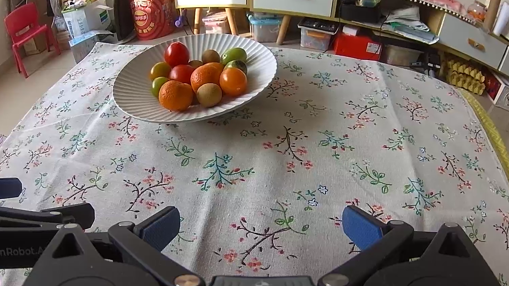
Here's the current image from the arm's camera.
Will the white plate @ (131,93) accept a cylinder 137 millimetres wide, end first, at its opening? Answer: Yes
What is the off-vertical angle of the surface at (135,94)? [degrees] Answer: 62
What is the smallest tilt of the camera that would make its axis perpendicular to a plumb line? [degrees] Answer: 46
